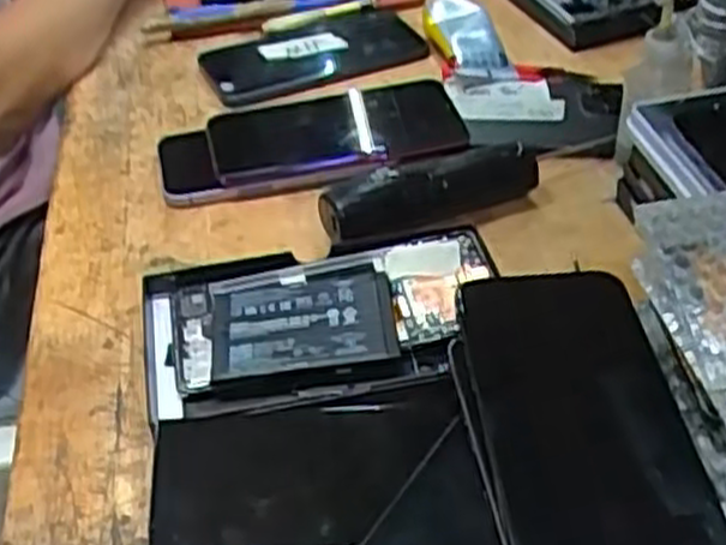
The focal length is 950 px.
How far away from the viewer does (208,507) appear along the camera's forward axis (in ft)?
1.23

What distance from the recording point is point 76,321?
0.48 meters

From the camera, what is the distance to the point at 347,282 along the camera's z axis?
472 millimetres

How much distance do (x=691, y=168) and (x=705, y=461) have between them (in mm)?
166

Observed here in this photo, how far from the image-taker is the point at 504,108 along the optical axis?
601 mm

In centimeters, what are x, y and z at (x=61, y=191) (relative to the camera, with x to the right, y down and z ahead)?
(-17.6, -4.7, 55.7)

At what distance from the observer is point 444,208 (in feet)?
1.69

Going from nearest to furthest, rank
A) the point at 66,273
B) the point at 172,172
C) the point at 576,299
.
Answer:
the point at 576,299 → the point at 66,273 → the point at 172,172

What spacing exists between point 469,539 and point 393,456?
0.183 ft

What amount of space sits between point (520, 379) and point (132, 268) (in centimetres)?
22.3

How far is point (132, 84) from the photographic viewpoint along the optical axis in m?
0.63

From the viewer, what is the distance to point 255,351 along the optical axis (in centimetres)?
43.9

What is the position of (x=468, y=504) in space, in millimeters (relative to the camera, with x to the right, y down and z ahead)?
(40, 88, 361)

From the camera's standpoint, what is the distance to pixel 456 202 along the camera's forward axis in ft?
1.70

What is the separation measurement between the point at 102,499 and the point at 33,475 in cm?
3.5

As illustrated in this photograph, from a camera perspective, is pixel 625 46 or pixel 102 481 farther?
pixel 625 46

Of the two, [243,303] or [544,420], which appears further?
[243,303]

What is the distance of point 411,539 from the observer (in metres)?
0.35

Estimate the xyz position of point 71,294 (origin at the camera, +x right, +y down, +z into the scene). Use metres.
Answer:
(-0.151, 0.011, 0.493)

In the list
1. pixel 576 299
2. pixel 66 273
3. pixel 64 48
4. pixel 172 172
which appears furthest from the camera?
pixel 64 48

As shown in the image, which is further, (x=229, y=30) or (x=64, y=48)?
(x=64, y=48)

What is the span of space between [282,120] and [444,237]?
0.13 meters
